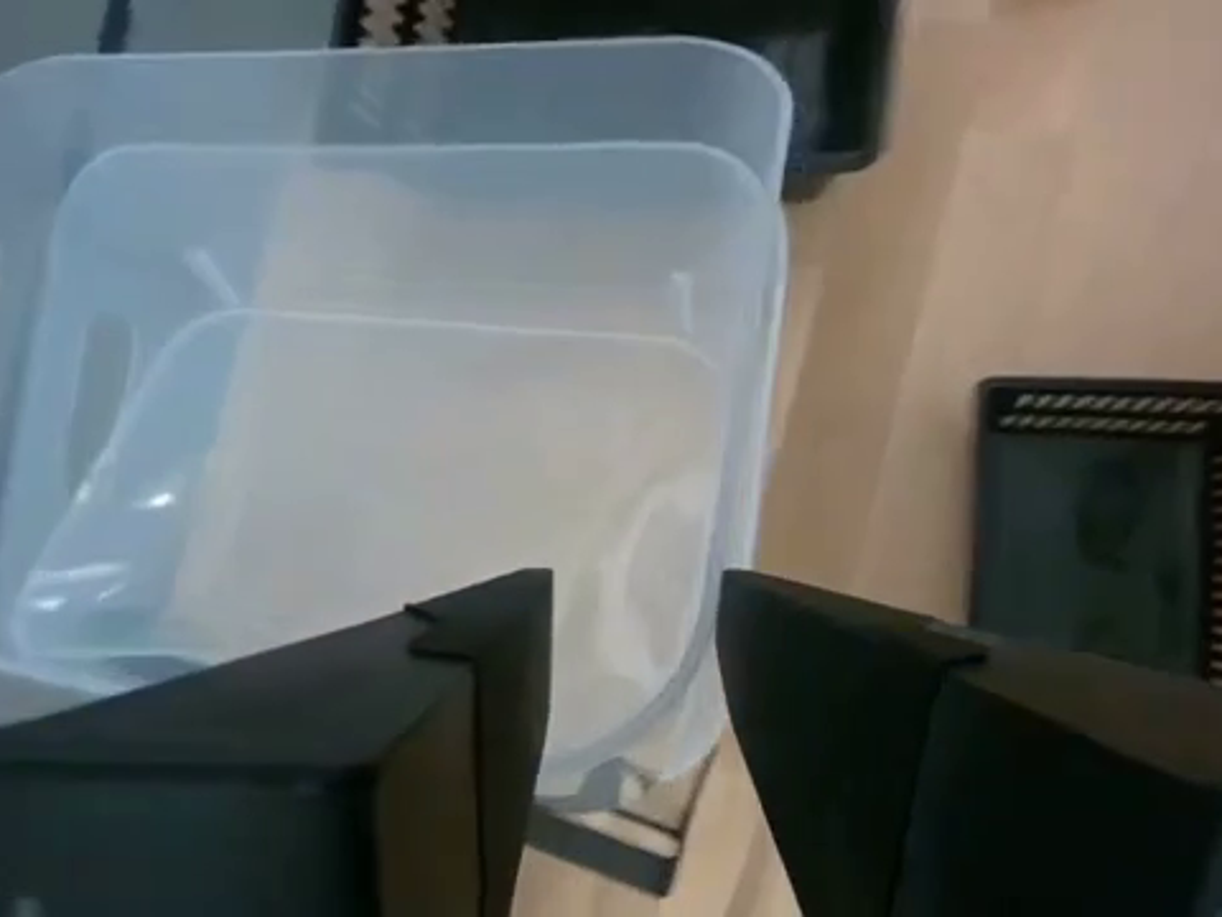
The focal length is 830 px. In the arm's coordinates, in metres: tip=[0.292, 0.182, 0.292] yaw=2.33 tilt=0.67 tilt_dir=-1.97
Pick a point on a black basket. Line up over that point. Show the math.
Black basket: pixel (1144, 475)
Going straight down, the gripper lands at: (783, 660)
Offset right in the picture ~ 0.154 m
Offset up in the picture ~ 0.073 m
Picture right, in the arm's axes = (cos(yaw), sin(yaw)) = (cos(2.33), sin(2.33)) = (-0.688, 0.725)
Picture up, in the arm's axes = (-sin(yaw), cos(yaw)) = (-0.725, -0.688)
Move = offset right * picture right + offset up * picture up = 0.154 * (-0.688, 0.725) + 0.073 * (-0.725, -0.688) = (-0.159, 0.061) m
Target = tip + move = (0.292, 0.182) + (-0.159, 0.061) = (0.133, 0.243) m
Distance to move = sqrt((-0.159)**2 + 0.061**2) = 0.170 m
Lined up to begin with (within 0.02 m)? 0.170 >= 0.02, so no
